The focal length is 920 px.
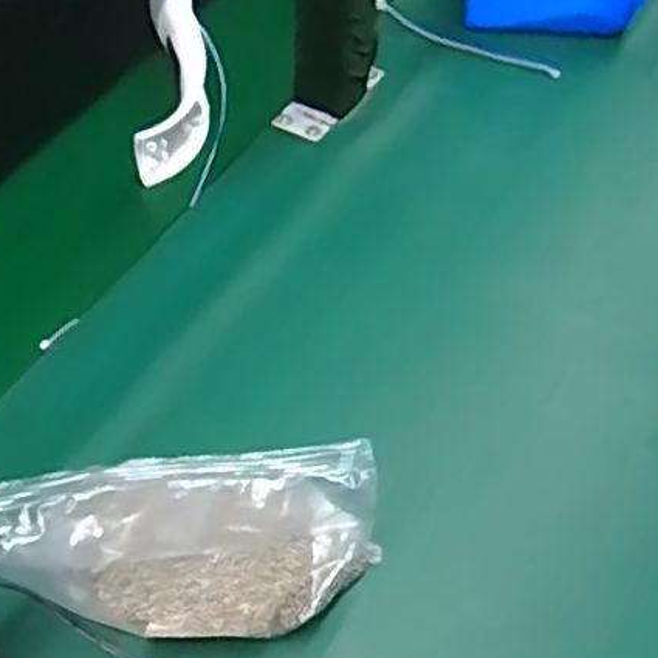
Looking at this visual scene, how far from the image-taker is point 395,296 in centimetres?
60.3

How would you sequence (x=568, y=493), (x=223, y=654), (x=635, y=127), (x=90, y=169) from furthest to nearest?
1. (x=635, y=127)
2. (x=90, y=169)
3. (x=568, y=493)
4. (x=223, y=654)

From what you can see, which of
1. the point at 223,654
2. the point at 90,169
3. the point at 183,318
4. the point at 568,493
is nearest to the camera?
the point at 223,654

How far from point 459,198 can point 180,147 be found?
20.4cm

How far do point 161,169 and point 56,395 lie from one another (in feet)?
0.71

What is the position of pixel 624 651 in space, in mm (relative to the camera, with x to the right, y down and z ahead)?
(146, 159, 446)

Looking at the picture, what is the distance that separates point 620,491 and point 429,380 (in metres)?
0.13

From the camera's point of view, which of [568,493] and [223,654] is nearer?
[223,654]

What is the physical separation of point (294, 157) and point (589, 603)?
1.239 feet

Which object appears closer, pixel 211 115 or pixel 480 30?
pixel 211 115

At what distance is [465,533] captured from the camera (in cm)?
49.3

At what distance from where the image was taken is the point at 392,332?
586mm

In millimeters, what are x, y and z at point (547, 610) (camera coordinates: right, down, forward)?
(112, 145, 464)

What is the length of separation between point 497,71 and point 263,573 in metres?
0.48

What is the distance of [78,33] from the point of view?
1825mm

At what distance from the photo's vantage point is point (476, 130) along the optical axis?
70.9 centimetres

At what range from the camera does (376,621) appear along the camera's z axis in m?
0.45

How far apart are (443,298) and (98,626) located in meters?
0.31

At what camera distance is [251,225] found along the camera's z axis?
63.0cm

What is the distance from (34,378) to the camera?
1.749ft

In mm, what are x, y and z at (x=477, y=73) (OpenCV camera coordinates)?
(114, -196, 758)

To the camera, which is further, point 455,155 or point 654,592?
point 455,155

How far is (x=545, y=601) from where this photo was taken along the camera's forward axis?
46.8 cm
